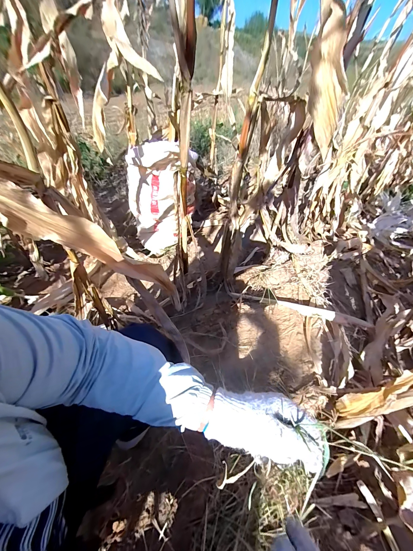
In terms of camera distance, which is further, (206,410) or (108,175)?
(108,175)

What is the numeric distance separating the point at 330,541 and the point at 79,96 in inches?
60.31

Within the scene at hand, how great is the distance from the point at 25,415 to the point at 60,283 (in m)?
1.07

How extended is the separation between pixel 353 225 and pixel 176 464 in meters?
2.02

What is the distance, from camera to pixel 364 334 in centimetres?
97.4

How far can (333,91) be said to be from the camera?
18.32 inches

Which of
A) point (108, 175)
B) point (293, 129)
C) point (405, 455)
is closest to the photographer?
point (405, 455)

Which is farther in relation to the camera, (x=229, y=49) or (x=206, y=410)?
(x=229, y=49)

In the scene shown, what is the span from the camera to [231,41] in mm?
1221

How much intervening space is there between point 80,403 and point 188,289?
33.52 inches

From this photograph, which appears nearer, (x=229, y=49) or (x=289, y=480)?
(x=289, y=480)

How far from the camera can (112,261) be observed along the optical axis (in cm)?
52.7

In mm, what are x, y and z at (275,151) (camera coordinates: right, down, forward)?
(252, -451, 816)

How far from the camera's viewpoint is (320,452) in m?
0.28

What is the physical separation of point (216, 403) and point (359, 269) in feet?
4.47

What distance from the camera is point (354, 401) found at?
2.038 ft

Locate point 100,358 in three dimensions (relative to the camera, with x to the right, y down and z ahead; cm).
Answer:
(-14.5, 11.3, 30.5)

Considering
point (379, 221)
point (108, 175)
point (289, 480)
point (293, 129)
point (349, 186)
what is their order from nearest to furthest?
point (289, 480) < point (293, 129) < point (349, 186) < point (379, 221) < point (108, 175)

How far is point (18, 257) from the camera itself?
128.0 cm

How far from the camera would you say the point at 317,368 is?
831mm

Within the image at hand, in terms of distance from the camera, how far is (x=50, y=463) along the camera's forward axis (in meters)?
0.27

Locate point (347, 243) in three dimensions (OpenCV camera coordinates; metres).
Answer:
(0.841, -0.191, 1.331)

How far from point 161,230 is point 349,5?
1116mm
